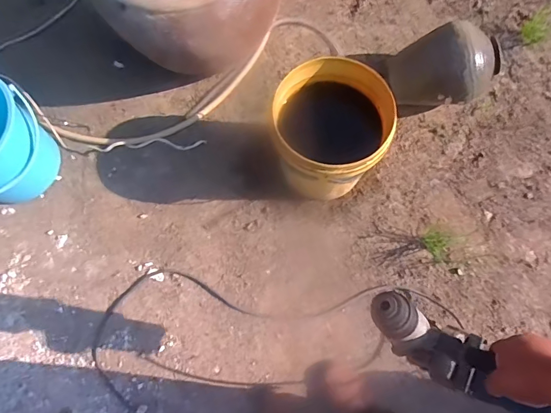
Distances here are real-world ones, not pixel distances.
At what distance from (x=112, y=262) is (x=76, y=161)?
358 millimetres

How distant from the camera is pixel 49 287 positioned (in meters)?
1.206

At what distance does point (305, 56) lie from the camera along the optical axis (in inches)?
53.07

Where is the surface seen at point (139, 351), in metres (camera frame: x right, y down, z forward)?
(-0.390, 0.415, 1.156)

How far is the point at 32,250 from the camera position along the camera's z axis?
4.049 ft

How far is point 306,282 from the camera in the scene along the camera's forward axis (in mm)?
1196

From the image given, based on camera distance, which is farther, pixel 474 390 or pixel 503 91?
pixel 503 91

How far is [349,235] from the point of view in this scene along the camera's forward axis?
1.216 metres

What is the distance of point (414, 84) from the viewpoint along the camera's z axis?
122.6 centimetres

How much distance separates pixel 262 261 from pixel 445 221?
564mm

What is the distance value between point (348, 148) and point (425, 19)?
52.4 cm

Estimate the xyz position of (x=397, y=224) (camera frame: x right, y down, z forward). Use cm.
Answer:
(36.6, 5.4, 121.0)

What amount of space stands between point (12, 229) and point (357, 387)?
3.686ft

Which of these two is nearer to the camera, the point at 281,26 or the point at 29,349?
the point at 29,349

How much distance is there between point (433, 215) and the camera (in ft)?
4.002

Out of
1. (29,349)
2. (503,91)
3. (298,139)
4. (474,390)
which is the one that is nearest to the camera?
(474,390)

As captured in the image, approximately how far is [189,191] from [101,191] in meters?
0.280

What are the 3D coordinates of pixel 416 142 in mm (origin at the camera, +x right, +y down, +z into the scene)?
(448, -204, 1278)

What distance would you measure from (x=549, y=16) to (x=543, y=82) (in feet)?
0.822

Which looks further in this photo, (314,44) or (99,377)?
(314,44)

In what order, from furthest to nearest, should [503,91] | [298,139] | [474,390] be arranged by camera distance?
1. [503,91]
2. [298,139]
3. [474,390]

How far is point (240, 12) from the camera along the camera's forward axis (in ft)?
3.162

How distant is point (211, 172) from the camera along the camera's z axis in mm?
1345
